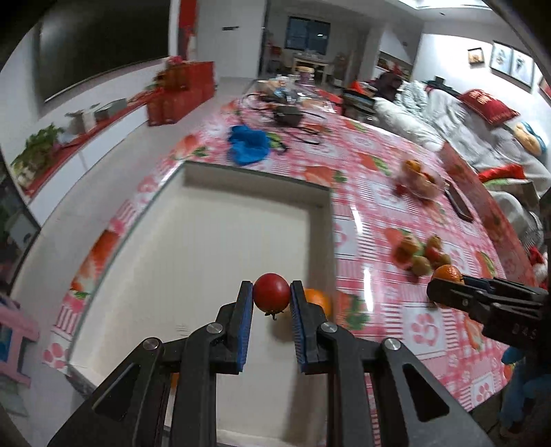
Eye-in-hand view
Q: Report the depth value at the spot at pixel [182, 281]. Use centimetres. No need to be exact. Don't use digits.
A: Nineteen centimetres
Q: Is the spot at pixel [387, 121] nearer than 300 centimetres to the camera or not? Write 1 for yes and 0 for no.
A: 1
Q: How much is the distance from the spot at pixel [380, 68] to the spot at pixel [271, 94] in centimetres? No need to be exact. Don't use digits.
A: Four hundred two centimetres
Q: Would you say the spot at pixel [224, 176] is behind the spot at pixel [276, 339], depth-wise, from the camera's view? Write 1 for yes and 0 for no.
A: 1
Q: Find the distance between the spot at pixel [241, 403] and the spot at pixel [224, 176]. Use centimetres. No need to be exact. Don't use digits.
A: Twenty-six centimetres
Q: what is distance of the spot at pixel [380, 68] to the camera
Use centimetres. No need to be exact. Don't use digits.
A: Two hundred eighty-nine centimetres
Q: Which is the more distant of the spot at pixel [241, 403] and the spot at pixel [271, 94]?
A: The spot at pixel [271, 94]
